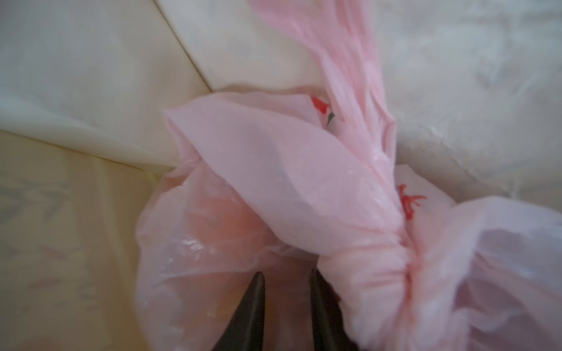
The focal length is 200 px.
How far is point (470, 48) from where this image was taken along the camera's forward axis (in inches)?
2.11

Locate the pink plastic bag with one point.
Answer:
(274,158)

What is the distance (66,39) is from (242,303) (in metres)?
0.110

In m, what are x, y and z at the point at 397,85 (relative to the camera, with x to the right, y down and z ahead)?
(0.037, -0.027, 0.066)

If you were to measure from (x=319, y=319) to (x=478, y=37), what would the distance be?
0.090 metres

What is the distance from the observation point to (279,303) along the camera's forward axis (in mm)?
94

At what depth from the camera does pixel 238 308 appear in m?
0.069

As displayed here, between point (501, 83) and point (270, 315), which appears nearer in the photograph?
point (501, 83)

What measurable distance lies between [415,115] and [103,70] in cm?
12.7

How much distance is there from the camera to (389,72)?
0.065 meters

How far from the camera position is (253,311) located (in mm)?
68

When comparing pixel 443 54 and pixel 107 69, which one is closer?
pixel 443 54

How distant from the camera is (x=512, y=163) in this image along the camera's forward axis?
0.069 m

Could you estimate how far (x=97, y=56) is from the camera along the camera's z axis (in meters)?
0.080

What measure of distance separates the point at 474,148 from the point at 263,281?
97mm

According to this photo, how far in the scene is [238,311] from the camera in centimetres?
6.8

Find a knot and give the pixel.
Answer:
[374,264]

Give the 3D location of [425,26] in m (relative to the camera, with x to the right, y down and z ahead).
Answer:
(0.037, -0.036, 0.053)
